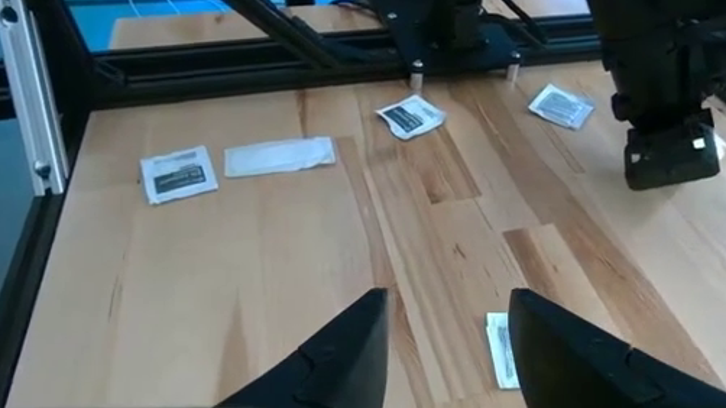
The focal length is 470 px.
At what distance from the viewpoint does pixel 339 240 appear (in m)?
0.34

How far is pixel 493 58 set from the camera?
47.5 cm

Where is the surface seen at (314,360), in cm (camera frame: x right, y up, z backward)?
(-0.7, -2.4, -7.0)

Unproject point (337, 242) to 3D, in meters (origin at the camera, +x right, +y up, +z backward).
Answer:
(-0.017, -0.028, -0.339)

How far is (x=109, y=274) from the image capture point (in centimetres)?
32.3

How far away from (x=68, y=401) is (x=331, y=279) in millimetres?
159

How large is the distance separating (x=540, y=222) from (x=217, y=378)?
247 millimetres

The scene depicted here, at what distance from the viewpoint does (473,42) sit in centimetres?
48.1

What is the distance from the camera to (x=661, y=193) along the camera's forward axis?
0.37 metres

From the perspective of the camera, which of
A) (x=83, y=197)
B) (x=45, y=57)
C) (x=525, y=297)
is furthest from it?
(x=45, y=57)

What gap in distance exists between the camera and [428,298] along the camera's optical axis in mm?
303

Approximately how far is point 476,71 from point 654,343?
31.4 cm

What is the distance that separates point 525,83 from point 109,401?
0.44 meters

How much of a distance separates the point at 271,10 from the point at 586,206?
314mm

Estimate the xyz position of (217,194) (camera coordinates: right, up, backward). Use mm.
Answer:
(-110, 7, -373)

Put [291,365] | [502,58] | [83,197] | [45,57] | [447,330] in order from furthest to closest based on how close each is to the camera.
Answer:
[502,58]
[45,57]
[83,197]
[447,330]
[291,365]

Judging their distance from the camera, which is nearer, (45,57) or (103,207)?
(103,207)

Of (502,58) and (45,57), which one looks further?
(502,58)

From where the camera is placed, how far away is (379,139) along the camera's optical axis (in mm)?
418

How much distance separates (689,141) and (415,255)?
204 millimetres

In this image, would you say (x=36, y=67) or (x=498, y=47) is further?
(x=498, y=47)

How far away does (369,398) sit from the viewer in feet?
0.26

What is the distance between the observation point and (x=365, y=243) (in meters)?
0.34
